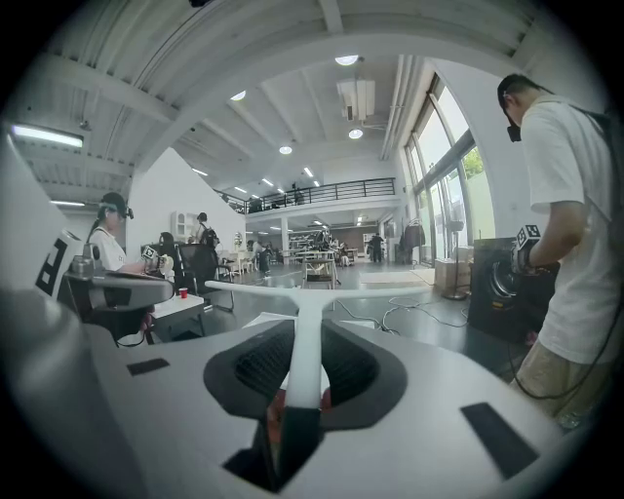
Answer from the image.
**Question:** Looking at this photo, is the spot at pixel (202, 298) or the spot at pixel (266, 221) farther from where the picture was taken? Tell me briefly.
**Answer:** The spot at pixel (266, 221) is the farther one.

**Question:** Say how far the spot at pixel (337, 282) is from the spot at pixel (292, 212). Tell me briefly.
**Answer:** The distance is about 4.37 m.

**Question:** Looking at this photo, what's the depth of the spot at pixel (421, 197)? Tell me briefly.
**Answer:** Maybe 3.95 m.

**Question:** How far back from the lens is the spot at pixel (203, 193)? Tell me briefly.
**Answer:** Roughly 3.80 m.

**Question:** How far does the camera sit from the spot at pixel (292, 212)? Tell me briefly.
**Answer:** Looks like 6.61 m.

**Question:** What distance separates the spot at pixel (266, 221) from the spot at pixel (395, 159)? Tell me briefly.
**Answer:** I'd say 6.28 m.

**Question:** Which is closer to the camera if you compare the spot at pixel (337, 282) and the spot at pixel (395, 159)? Tell me briefly.
**Answer:** The spot at pixel (337, 282) is closer to the camera.

